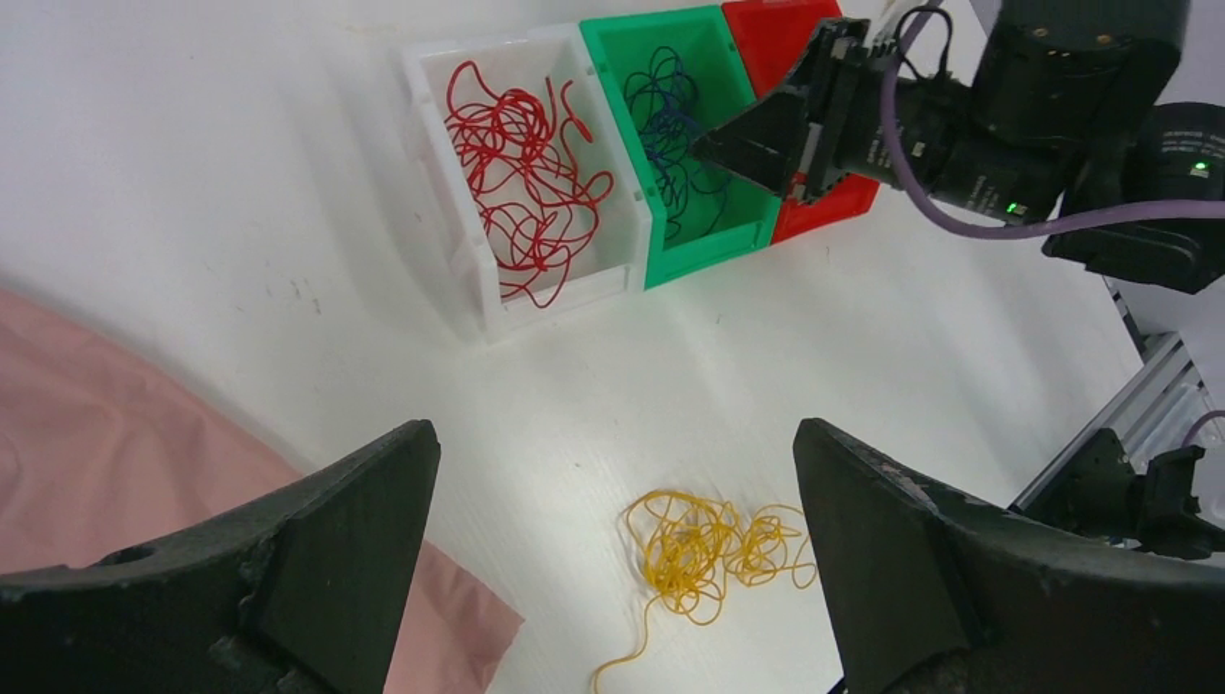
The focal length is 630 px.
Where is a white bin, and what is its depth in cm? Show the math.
Location: (529, 57)
Edge pixels: (475, 39), (575, 307)
Size in the image = √((575 − 475)² + (307 − 39)²) = 286 px
True size ≈ 17.8 cm
Distance from the camera = focal length × true size / size in the image = 630 × 17.8 / 286 = 39.2 cm
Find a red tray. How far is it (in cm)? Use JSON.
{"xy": [776, 46], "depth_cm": 49.8}
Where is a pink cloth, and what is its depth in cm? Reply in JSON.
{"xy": [129, 463], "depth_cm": 33.1}
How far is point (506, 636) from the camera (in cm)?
39.1
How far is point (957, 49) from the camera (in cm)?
68.8
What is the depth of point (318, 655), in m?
0.089
